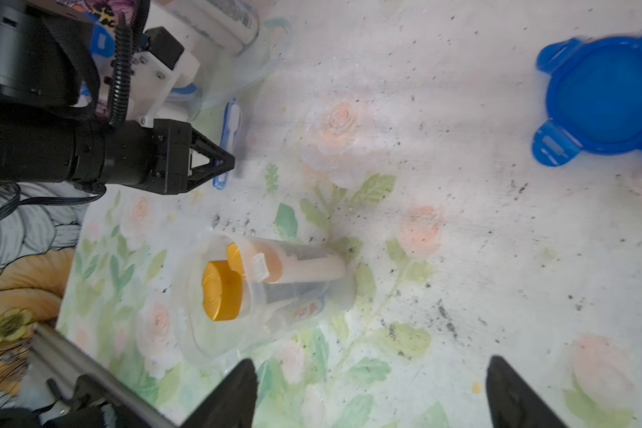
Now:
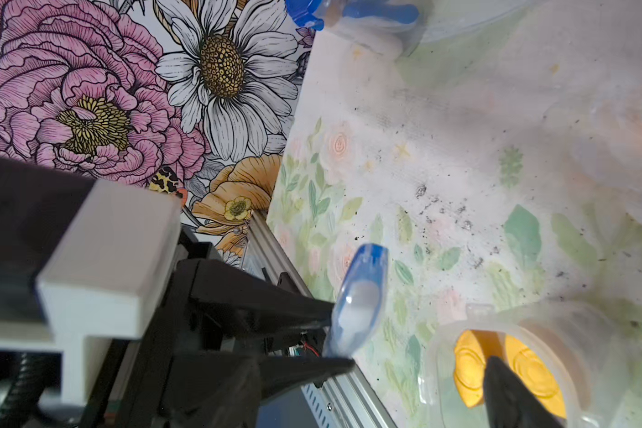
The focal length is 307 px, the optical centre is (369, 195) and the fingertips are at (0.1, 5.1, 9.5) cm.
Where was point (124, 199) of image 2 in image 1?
out of view
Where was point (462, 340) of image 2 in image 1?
[207, 272]
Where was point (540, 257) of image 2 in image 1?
[298, 233]
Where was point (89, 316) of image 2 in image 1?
out of view
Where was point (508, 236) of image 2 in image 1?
[278, 228]
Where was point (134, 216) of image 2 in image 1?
out of view
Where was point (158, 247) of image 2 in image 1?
out of view
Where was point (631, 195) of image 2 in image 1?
[333, 172]
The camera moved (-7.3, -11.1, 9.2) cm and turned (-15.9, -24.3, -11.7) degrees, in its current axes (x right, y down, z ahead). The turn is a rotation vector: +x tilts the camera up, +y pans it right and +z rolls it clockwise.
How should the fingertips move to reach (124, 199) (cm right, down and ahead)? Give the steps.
In image 1: out of view, so can't triangulate
Estimated depth ≈ 8.9 cm
Right of the camera = (x - centre x) * depth / focal length = (124 - 369) * 8.9 / 307 = -7.1 cm
Down from the camera = (y - centre y) * depth / focal length = (199 - 195) * 8.9 / 307 = 0.1 cm
From the fingertips = (right, down, depth) - fingertips = (-7.1, 0.1, 8.9) - (0.1, 5.1, 9.5) = (-7.2, -5.0, -0.6) cm
Between the fingers? no
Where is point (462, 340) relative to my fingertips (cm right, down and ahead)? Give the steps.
In image 1: (207, 272)
Lens distortion: small
With the camera's turn undone = (207, 272) rotated by (15.9, 24.3, 11.7) degrees = (349, 163)
Shift in y = 163 - 340 = -177 px
Pixels from centre = 163 - 195 = -32 px
Depth = (focal length * move down - pixels from centre * move ahead) / shift = (307 * (-11.1) - (-32) * 9.2) / (-177) = (-3407.7 - (-294.4)) / (-177) = -3113.3 / (-177) = 17.6 cm
Right of the camera ≈ 5.4 cm
Down from the camera ≈ 7.7 cm
From the fingertips = (right, down, depth) - fingertips = (5.4, 7.7, 17.6) - (0.1, 5.1, 9.5) = (5.3, 2.6, 8.1) cm
Between the fingers? no
